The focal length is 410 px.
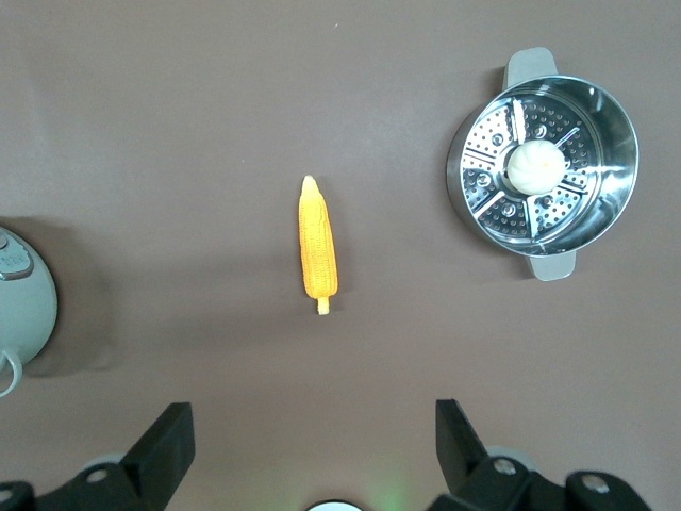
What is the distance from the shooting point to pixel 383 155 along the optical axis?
24.01 inches

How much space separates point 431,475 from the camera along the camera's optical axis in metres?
0.705

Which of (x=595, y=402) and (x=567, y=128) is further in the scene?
(x=595, y=402)

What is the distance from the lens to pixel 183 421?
141 millimetres

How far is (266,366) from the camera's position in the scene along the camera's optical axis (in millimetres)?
673

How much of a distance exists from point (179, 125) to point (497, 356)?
610 millimetres

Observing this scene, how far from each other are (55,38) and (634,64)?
82.8 cm

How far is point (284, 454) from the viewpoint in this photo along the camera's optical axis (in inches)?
27.62

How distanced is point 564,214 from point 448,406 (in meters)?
0.572

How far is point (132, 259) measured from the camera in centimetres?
64.3

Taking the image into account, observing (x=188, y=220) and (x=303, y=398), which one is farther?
(x=303, y=398)

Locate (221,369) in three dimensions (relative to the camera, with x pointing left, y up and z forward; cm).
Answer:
(19.9, -18.5, 67.5)

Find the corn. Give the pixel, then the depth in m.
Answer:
[318, 251], 0.594 m

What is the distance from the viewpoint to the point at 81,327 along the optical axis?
66.5cm

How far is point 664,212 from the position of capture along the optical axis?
2.032 feet

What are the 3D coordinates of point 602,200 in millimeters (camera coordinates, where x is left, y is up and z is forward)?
(-376, 82, 592)

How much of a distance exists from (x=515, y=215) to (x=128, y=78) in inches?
23.86

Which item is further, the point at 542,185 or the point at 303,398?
the point at 303,398
